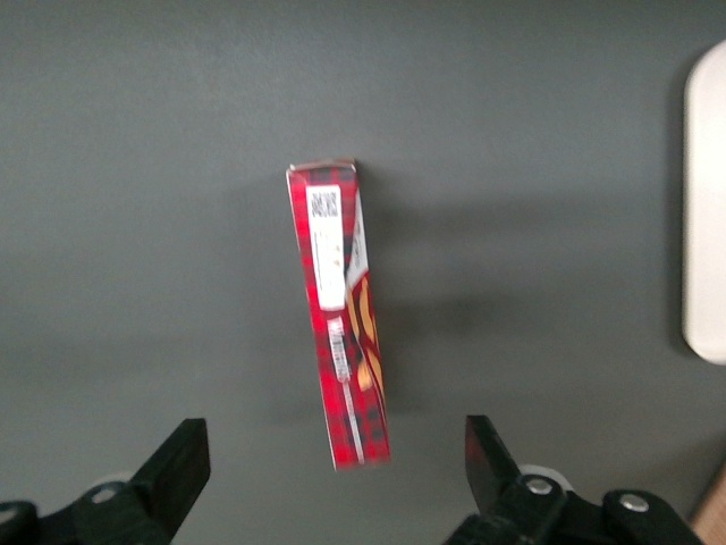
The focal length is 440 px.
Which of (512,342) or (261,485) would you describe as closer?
(512,342)

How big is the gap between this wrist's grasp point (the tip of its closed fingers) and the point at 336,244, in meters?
0.12

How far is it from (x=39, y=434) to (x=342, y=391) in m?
0.34

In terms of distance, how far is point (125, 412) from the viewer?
41.8 cm

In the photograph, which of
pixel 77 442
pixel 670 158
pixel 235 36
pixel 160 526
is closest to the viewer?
pixel 160 526

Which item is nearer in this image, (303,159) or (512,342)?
(303,159)

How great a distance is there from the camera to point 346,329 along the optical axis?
0.918ft

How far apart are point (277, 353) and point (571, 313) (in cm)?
26.6

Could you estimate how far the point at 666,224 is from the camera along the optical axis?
14.43 inches

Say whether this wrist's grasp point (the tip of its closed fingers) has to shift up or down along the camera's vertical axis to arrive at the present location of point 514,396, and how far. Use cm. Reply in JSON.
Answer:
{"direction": "down", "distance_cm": 5.9}

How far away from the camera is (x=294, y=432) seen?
0.42m

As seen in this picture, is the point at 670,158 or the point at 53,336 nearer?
the point at 670,158

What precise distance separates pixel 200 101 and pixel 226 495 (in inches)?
14.75

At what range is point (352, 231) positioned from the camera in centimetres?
27.3

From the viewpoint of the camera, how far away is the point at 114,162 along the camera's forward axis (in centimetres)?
35.0

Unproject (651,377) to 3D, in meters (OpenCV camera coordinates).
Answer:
(0.267, 0.092, 0.408)

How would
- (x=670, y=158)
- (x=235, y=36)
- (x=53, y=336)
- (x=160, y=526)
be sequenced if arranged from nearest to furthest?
(x=160, y=526) < (x=235, y=36) < (x=670, y=158) < (x=53, y=336)

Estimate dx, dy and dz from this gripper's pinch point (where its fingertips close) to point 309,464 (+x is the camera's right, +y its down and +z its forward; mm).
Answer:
(-45, 133, 273)

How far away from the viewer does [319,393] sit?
0.41 meters

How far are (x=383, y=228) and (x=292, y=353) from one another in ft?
0.46

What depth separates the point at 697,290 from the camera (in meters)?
0.38

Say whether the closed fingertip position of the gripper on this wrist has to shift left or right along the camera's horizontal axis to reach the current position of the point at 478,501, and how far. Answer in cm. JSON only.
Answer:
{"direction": "right", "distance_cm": 4.6}

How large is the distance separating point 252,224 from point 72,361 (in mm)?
217

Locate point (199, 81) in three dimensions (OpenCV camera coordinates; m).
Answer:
(-0.127, -0.150, 0.333)

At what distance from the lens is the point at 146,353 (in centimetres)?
40.0

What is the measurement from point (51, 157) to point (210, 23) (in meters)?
0.17

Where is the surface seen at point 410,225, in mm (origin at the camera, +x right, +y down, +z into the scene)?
(36, -44, 366)
